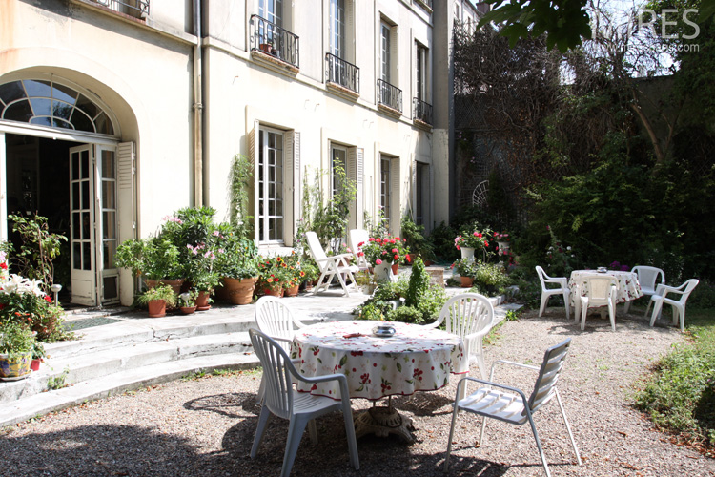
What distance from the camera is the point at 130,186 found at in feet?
20.9

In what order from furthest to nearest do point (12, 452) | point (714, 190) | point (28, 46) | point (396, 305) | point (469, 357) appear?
point (714, 190)
point (396, 305)
point (28, 46)
point (469, 357)
point (12, 452)

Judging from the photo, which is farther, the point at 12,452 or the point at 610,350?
the point at 610,350

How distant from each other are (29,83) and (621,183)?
386 inches

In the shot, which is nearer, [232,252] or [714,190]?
[232,252]

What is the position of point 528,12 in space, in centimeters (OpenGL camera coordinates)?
(90, 119, -280)

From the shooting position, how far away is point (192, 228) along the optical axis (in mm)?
6574

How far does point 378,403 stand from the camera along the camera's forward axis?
4207 millimetres

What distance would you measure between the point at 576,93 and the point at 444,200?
408 cm

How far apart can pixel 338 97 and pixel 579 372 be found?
674cm

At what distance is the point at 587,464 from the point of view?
10.5 feet

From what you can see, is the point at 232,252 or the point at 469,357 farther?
the point at 232,252

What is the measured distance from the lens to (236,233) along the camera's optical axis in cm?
741

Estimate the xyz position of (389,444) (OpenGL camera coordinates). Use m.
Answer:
(0.21, -1.32, -3.41)

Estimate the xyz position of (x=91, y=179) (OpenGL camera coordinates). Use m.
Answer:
(-3.17, 0.70, -6.31)

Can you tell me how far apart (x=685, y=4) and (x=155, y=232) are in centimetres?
1077

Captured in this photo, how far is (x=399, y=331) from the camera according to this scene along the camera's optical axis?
3742mm

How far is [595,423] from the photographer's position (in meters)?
3.85

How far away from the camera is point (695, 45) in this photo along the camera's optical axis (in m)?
10.3

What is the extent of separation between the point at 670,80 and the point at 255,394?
11.4 meters

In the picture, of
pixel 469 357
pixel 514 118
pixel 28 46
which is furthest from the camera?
pixel 514 118

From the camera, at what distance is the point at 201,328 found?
5.63 m

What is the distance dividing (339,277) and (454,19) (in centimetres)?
957
